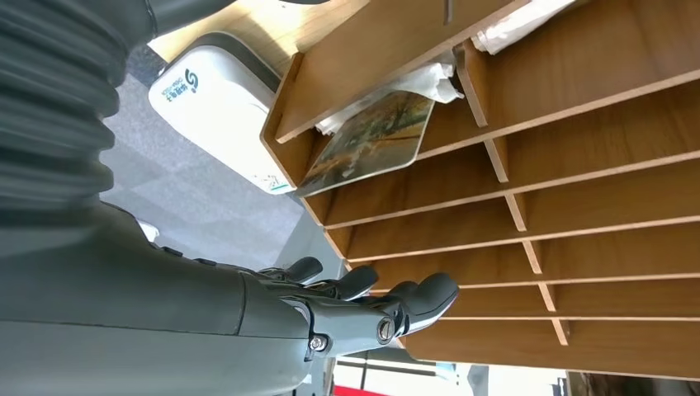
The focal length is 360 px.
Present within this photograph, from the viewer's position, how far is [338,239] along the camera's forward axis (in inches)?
7.93

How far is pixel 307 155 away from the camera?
0.642ft

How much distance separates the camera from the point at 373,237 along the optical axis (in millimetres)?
198

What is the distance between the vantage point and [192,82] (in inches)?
8.26

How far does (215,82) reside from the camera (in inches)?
8.07

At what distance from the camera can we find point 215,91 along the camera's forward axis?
0.209 m

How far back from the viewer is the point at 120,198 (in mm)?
2453
